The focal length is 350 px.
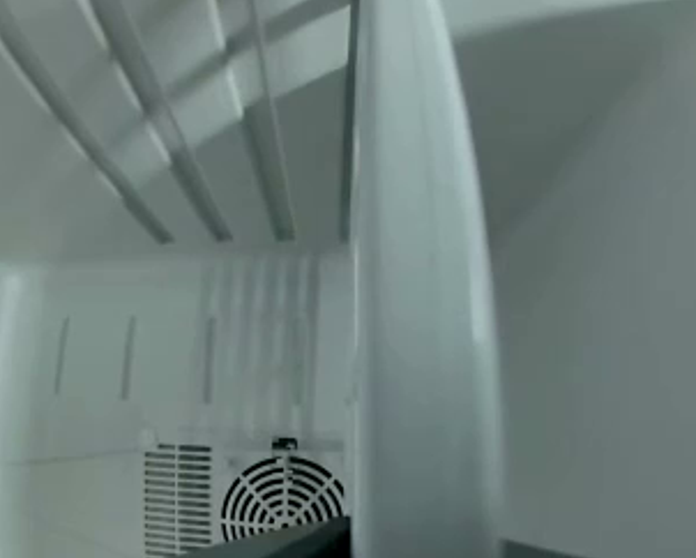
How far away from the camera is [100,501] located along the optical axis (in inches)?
7.38

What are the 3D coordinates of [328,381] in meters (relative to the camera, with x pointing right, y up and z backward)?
(-0.013, -0.065, -0.213)

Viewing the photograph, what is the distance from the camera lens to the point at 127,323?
232mm

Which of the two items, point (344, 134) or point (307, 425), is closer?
point (344, 134)

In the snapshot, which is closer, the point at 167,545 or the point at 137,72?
the point at 137,72

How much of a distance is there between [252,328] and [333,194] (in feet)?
0.339

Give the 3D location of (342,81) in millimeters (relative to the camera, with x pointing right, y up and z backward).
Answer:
(-3, 74, -125)

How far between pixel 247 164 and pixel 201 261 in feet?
0.343

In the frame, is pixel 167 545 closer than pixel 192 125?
No

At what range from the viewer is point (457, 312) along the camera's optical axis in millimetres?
65

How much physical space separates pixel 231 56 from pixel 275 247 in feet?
0.447

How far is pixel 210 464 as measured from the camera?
0.197 meters

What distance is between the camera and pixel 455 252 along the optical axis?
0.069 metres

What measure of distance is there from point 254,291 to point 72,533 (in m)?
0.233

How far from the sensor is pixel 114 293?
9.42 inches

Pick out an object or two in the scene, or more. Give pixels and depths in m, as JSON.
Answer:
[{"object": "round vent", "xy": [280, 501], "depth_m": 0.186}]

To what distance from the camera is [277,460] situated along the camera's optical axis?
196 mm

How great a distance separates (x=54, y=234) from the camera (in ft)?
0.644
